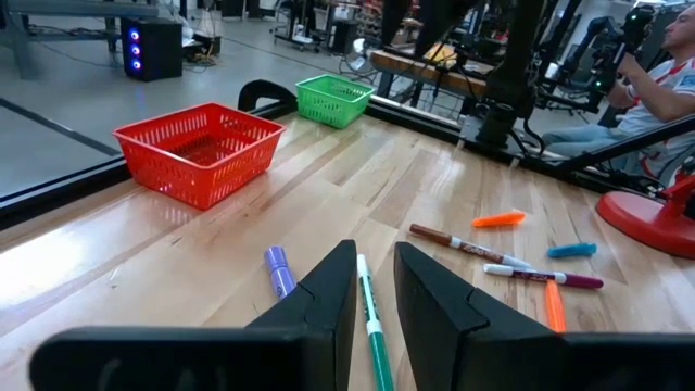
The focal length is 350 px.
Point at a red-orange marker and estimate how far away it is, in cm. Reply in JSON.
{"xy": [510, 217], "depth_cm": 46.6}
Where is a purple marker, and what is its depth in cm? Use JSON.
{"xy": [276, 261], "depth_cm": 29.1}
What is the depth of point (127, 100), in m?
2.839
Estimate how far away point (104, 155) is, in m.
2.053
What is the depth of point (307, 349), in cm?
3.5
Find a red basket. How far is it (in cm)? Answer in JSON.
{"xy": [199, 150], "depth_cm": 44.7}
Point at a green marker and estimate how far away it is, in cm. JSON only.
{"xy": [375, 332], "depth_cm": 25.6}
